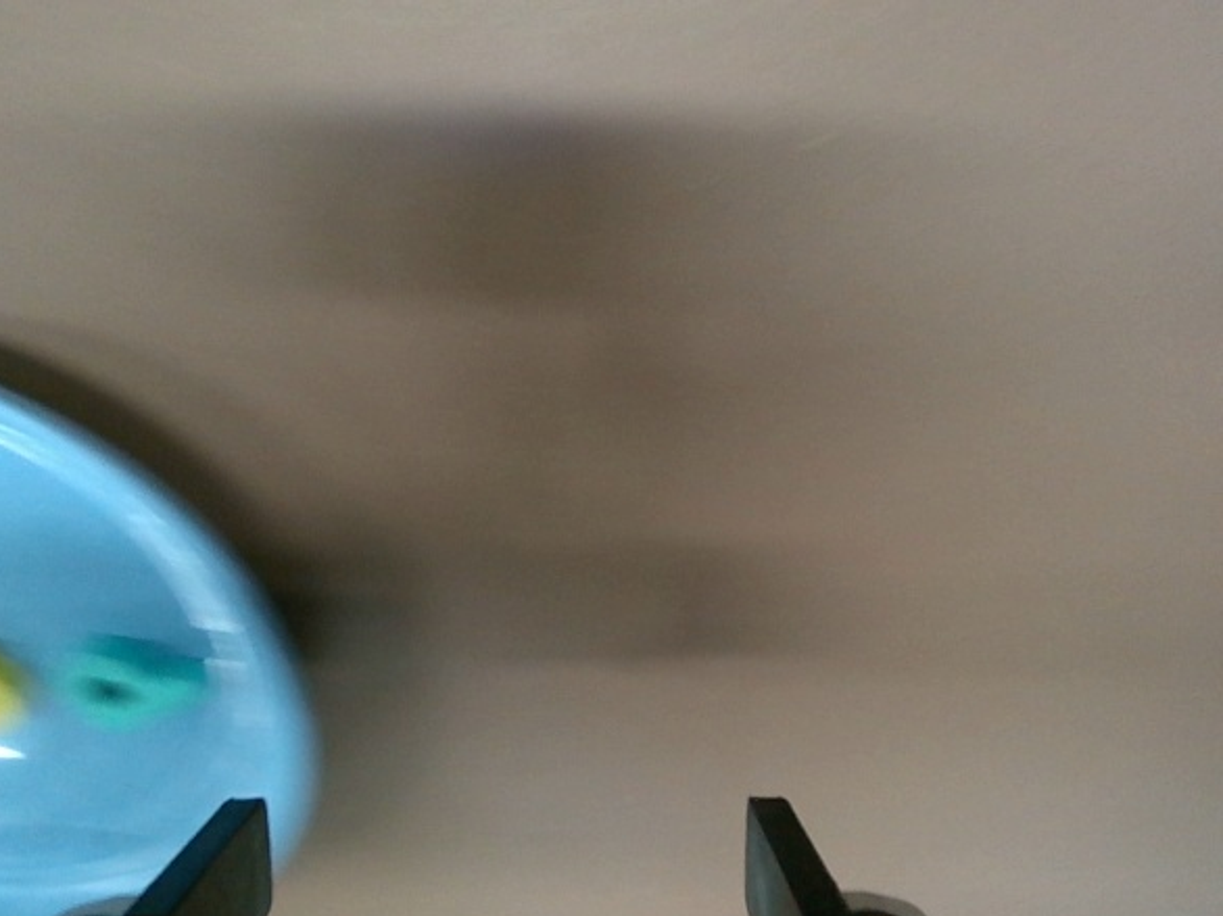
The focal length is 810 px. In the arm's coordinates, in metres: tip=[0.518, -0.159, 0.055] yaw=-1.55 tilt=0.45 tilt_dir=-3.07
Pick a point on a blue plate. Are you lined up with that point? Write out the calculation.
Blue plate: at (11, 522)
Spot straight below the gripper: (515, 623)
Offset right in the image ≈ -0.119 m
Offset up in the image ≈ 0.039 m
Image right, in the arm's axes = (cos(yaw), sin(yaw)) = (cos(-1.55), sin(-1.55)) = (0.021, -1.000)
Image up, in the arm's axes = (-sin(yaw), cos(yaw)) = (1.000, 0.021)
Move = offset right · image right + offset up · image up = -0.119 · (0.021, -1.000) + 0.039 · (1.000, 0.021) = (0.037, 0.120) m
Goal = tip + move = (0.518, -0.159) + (0.037, 0.120) = (0.555, -0.039) m
Distance to move = √(0.037² + 0.120²) = 0.126 m
Lined up (within 0.02 m)? 0.126 ≥ 0.02, so no
